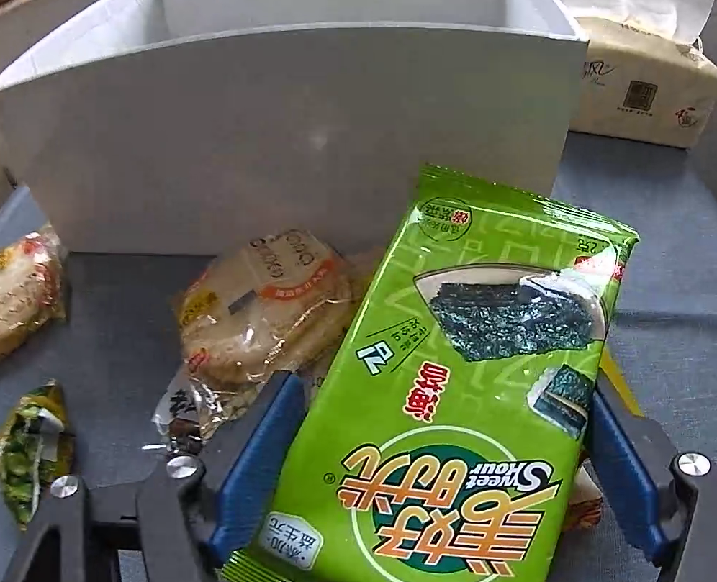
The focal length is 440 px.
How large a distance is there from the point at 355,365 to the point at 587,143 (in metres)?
0.262

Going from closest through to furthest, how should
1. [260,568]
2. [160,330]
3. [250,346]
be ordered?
[260,568], [250,346], [160,330]

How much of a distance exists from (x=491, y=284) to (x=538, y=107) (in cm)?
7.6

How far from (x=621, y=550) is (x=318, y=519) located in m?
0.121

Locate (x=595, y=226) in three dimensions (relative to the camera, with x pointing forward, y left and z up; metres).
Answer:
(0.120, -0.072, 0.019)

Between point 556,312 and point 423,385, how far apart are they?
4.0 cm

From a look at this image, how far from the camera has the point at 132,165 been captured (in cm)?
18.6

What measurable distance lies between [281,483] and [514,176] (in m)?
0.144

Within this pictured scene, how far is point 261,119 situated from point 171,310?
109 millimetres

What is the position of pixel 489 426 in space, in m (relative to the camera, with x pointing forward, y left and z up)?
(0.098, -0.030, -0.032)

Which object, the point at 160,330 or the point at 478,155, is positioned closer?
the point at 478,155

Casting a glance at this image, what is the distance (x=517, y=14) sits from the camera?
0.219m

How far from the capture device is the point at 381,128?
0.523ft

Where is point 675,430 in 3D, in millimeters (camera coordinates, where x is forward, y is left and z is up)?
(150, -135, -65)

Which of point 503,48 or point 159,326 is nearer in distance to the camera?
point 503,48

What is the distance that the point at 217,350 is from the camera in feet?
0.525

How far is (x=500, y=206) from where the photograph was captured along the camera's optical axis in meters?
0.132

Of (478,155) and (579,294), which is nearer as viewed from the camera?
(579,294)

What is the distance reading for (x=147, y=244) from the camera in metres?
0.232

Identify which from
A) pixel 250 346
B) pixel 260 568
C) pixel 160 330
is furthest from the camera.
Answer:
pixel 160 330

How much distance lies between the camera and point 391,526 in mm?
90

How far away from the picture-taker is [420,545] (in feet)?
0.283

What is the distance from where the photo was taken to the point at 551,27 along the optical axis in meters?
0.157
